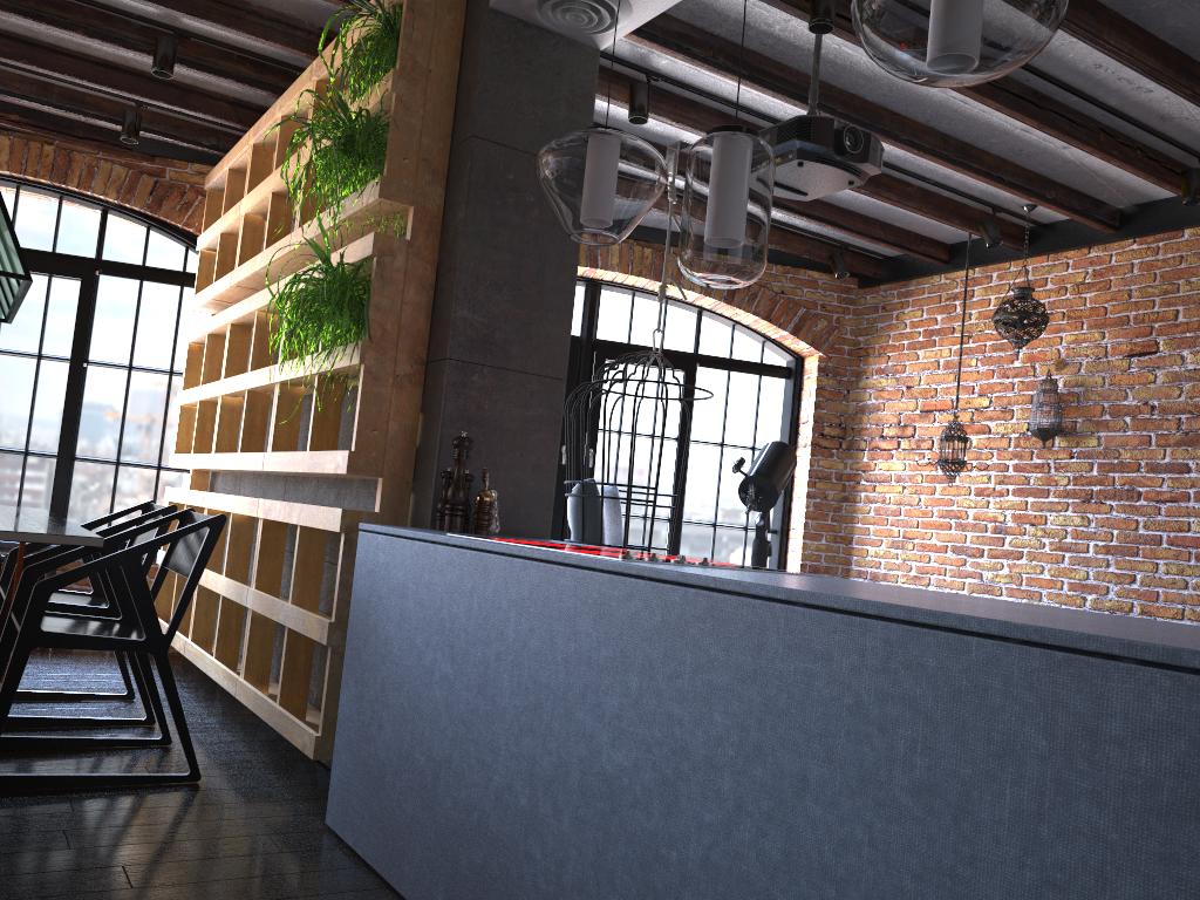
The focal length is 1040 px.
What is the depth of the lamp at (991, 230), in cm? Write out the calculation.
Edge pixels: (986, 216), (992, 248)
Actual span ~ 17.0 cm
Apparent span = sqrt((992 - 986)**2 + (248 - 216)**2) = 33 px
Distance from the camera = focal length * actual span / apparent span = 1040 * 17.0 / 33 = 535.8 cm
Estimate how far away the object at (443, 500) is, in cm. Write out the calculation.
Edge pixels: (448, 468), (440, 530)
Actual span ~ 17.8 cm
Apparent span = sqrt((448 - 440)**2 + (530 - 468)**2) = 63 px
Distance from the camera = focal length * actual span / apparent span = 1040 * 17.8 / 63 = 293.8 cm
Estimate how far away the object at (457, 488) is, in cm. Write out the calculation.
Edge pixels: (466, 433), (455, 533)
Actual span ~ 28.2 cm
Apparent span = sqrt((466 - 455)**2 + (533 - 433)**2) = 101 px
Distance from the camera = focal length * actual span / apparent span = 1040 * 28.2 / 101 = 290.4 cm
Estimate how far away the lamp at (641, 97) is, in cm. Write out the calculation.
Edge pixels: (647, 75), (645, 123)
Actual span ~ 19.5 cm
Apparent span = sqrt((647 - 645)**2 + (123 - 75)**2) = 48 px
Distance from the camera = focal length * actual span / apparent span = 1040 * 19.5 / 48 = 422.5 cm
